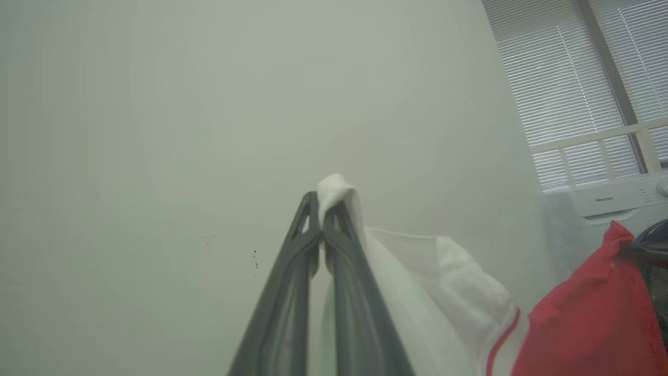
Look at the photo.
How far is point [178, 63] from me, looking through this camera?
~53.9 centimeters
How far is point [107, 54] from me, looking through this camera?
~50.9 centimeters
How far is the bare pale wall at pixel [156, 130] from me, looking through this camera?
~50.1 centimeters
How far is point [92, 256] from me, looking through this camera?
~40.8 centimeters
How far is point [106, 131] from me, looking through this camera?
~48.1 centimeters
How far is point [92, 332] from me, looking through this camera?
~38.2 centimeters
